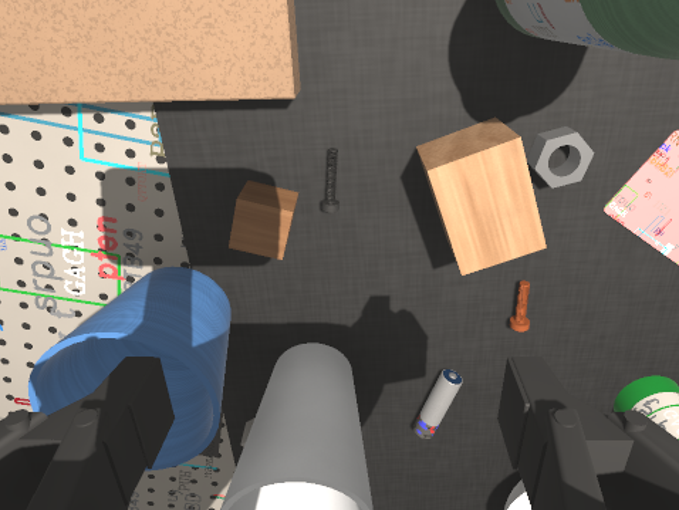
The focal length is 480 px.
Shift the hand to face the block at (483, 195): how much over and up or down? Use millimeters. Answer in a sentence.
To line the gripper up with the block at (483, 195), it should move 61 millimetres right and 16 millimetres up.
Checking alignment with the bolt at (522, 308): does the arm go left or right? Answer in a sentence.
From the hand's current position, the bolt at (522, 308) is to the right.
Which would be closer to the fingertips, the cube at (263, 219) or the nut? Answer in a sentence.
Out of the cube at (263, 219) and the nut, the TCP is closer to the cube.
depth from camera for the bolt at (331, 186)
Use millimeters. Answer in a sentence.
Measured from the camera, the bolt at (331, 186) is 248 millimetres away.
State the lateral offset of the bolt at (331, 186) with respect to the gripper tips. Use millimeters. Answer in a sentence.
The left/right displacement of the bolt at (331, 186) relative to the tool tip is 10 millimetres left.
If I'm the end effector, what's the offset to the cup at (301, 449) from my fingertips? Use millimeters. Answer in a sentence.
The move that takes the tool tip to the cup at (301, 449), in its own frame, is 21 millimetres left, 87 millimetres down and 53 millimetres forward.
